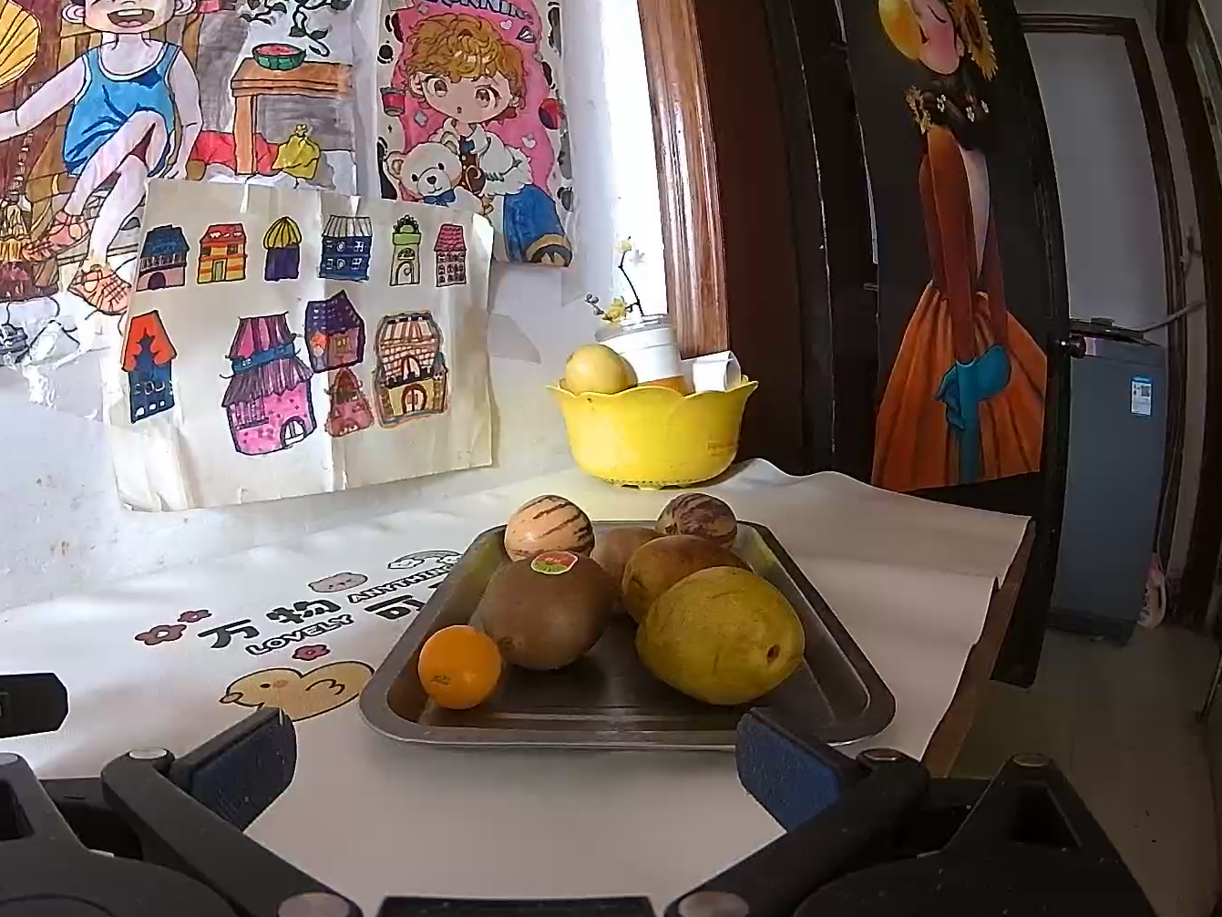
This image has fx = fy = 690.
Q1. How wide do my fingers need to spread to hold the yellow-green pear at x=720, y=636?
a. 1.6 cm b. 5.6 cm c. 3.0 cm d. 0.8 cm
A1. b

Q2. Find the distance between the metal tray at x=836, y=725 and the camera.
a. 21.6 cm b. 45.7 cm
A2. a

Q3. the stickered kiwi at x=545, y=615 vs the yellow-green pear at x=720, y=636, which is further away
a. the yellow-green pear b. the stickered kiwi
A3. b

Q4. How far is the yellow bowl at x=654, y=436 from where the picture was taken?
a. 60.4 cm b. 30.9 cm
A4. a

